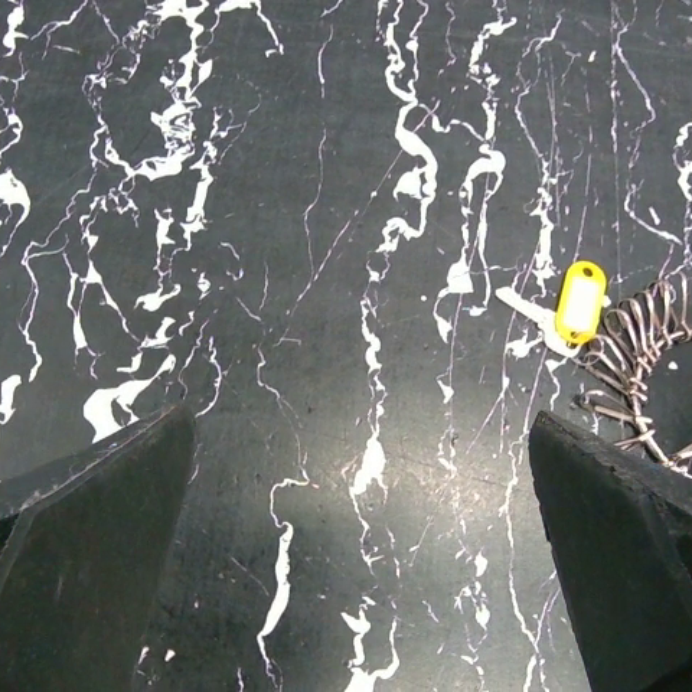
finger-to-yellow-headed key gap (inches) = 7.6
